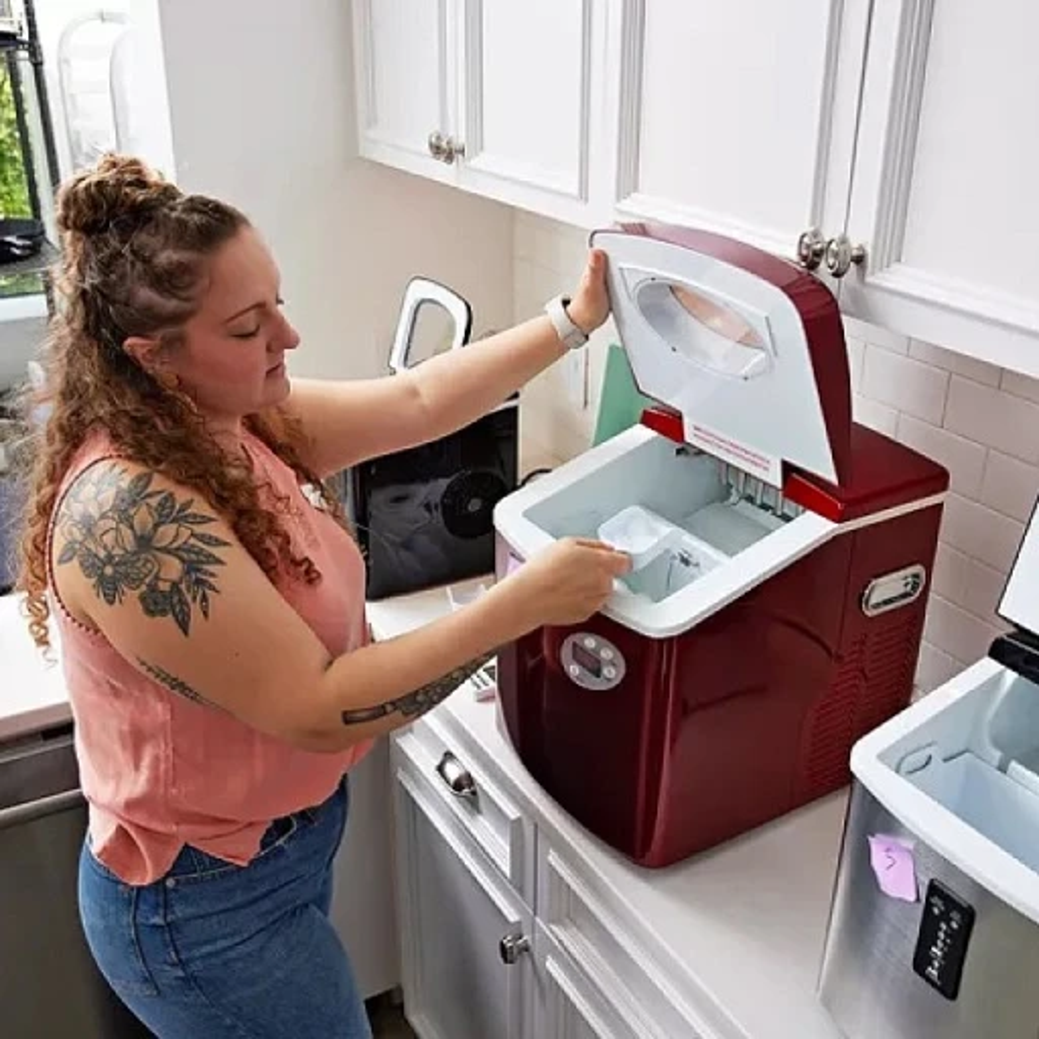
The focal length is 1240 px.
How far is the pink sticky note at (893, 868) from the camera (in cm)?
94.9
